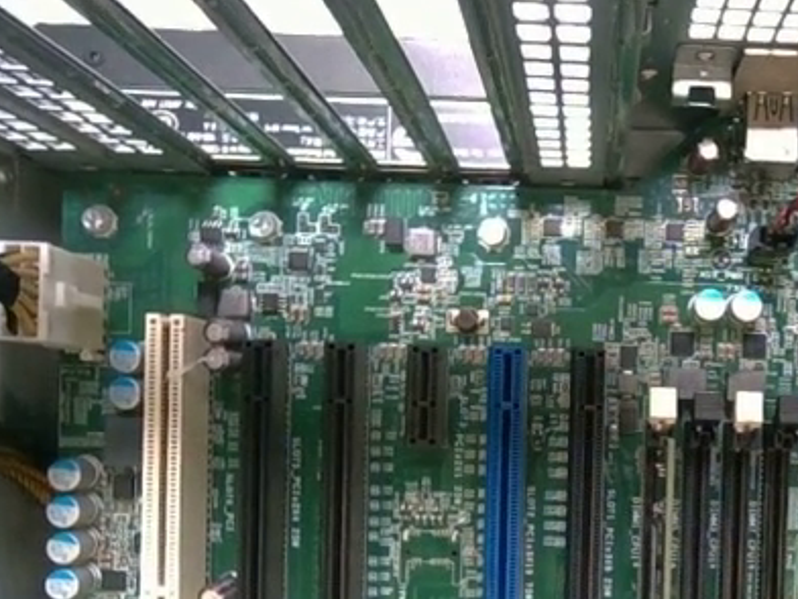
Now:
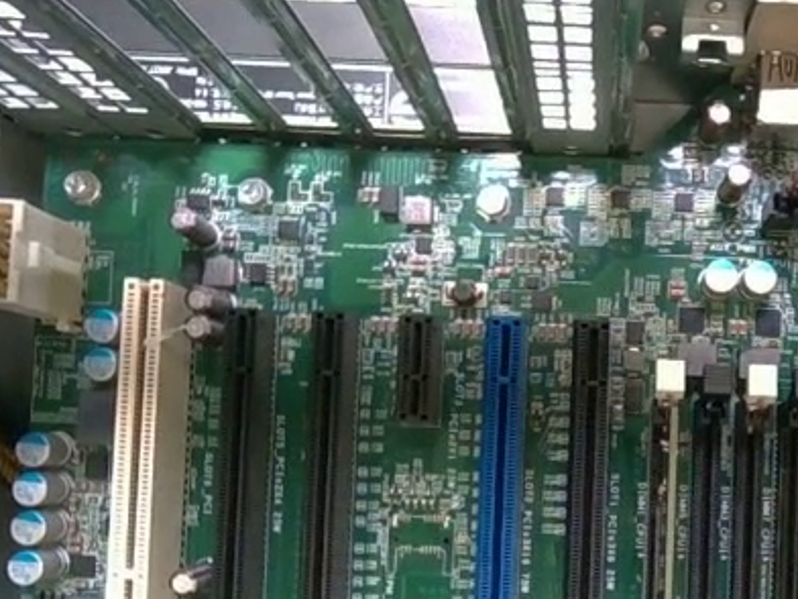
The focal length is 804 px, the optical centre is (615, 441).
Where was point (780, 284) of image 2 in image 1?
[766, 309]
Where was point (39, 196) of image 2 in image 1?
[58, 231]
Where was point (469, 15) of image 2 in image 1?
[464, 49]
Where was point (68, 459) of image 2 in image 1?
[96, 481]
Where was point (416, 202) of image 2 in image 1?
[420, 234]
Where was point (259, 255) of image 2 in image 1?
[271, 285]
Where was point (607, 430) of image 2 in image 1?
[604, 449]
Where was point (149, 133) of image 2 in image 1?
[162, 168]
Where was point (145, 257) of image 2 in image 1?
[162, 288]
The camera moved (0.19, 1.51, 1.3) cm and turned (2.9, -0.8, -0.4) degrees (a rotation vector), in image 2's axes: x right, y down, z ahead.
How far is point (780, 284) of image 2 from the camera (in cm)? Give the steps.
In image 1: (766, 309)
Lens distortion: small
Without the rotation = (766, 309) rotated by (-2.9, 0.8, 0.4) degrees = (777, 351)
Disparity in y = 351 - 284 = 67 px
Pixels from centre = 351 - 441 = -90 px
Depth = (focal length * move down - pixels from centre * move ahead) / disparity = (804 * 1.51 - (-90) * 1.3) / 67 = (1214.04 - (-117)) / 67 = 1331.04 / 67 = 19.9 cm
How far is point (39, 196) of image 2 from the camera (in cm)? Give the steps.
In image 1: (58, 231)
Lens distortion: too large to triangulate
Depth ≈ 19.4 cm
